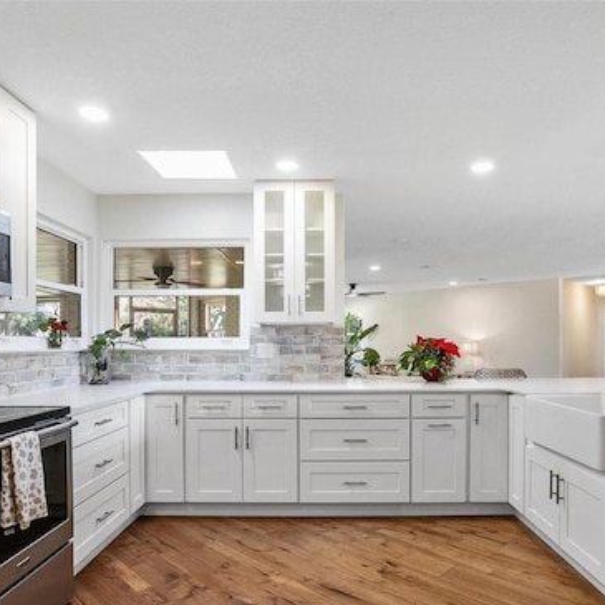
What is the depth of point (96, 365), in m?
3.566
